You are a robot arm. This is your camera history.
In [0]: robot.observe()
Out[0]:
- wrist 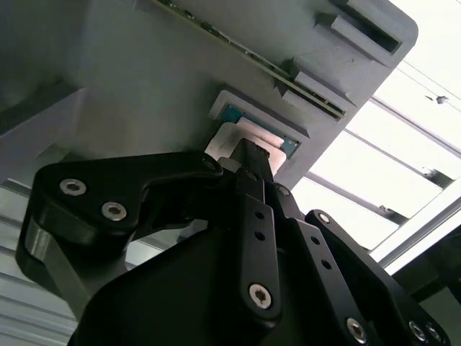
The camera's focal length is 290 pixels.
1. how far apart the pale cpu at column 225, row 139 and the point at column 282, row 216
roughly 0.065 m
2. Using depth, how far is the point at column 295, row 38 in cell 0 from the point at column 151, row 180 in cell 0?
roughly 0.106 m
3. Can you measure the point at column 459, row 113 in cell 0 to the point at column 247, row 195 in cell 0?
roughly 0.153 m
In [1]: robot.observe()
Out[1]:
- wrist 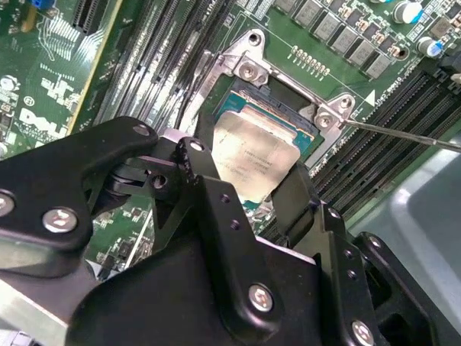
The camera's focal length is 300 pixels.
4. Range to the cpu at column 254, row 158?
roughly 0.148 m
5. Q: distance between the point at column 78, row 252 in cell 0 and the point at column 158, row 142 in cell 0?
roughly 0.115 m
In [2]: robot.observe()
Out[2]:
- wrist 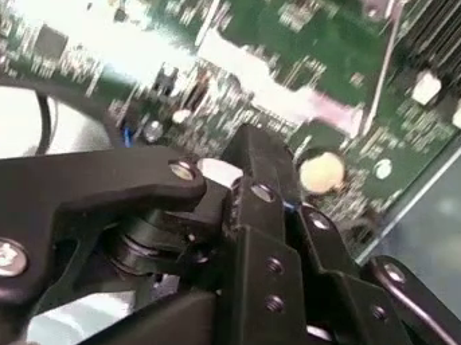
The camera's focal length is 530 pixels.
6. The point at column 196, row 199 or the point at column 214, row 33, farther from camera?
the point at column 214, row 33
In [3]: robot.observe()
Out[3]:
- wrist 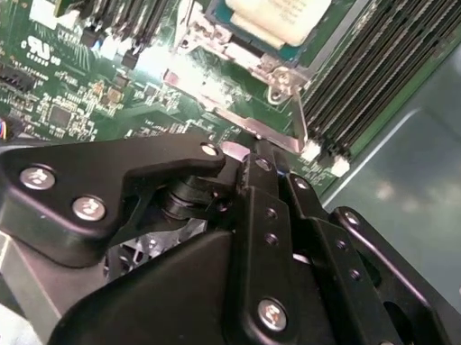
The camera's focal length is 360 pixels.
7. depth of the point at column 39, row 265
roughly 0.070 m
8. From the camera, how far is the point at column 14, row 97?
roughly 0.203 m
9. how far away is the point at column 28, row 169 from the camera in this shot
roughly 0.074 m
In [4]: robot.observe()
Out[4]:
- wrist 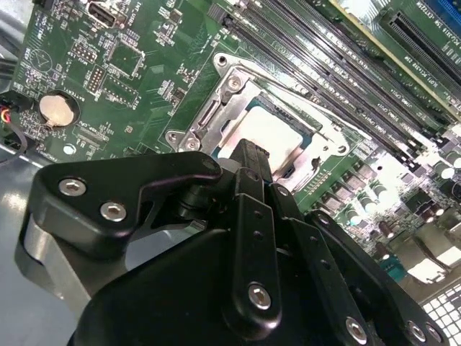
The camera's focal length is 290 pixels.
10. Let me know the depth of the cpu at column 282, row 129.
roughly 0.173 m
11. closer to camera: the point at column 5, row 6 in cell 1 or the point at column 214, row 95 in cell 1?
the point at column 5, row 6 in cell 1
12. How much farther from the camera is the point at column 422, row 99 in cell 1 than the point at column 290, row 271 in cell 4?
0.060 m
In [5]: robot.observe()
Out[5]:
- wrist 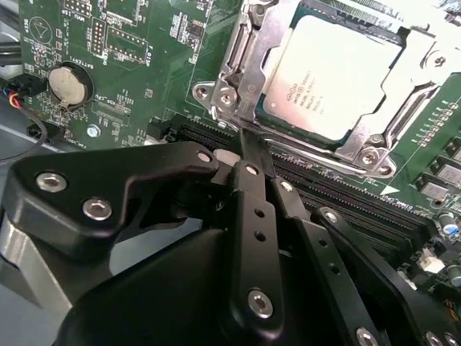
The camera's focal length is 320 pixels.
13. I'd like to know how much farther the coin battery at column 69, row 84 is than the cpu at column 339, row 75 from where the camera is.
roughly 0.032 m
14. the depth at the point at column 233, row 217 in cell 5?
roughly 0.092 m
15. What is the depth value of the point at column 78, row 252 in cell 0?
roughly 0.070 m
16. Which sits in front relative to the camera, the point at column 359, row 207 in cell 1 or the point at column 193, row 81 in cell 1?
the point at column 193, row 81 in cell 1
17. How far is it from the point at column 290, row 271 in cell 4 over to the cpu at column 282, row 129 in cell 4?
roughly 0.103 m
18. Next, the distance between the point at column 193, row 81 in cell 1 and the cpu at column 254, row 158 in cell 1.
roughly 0.048 m
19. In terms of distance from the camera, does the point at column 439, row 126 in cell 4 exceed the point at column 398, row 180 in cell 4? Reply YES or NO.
NO
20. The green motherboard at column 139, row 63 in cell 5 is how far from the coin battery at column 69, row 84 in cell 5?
roughly 0.040 m
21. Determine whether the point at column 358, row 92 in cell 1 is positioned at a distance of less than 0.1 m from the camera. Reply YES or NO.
NO
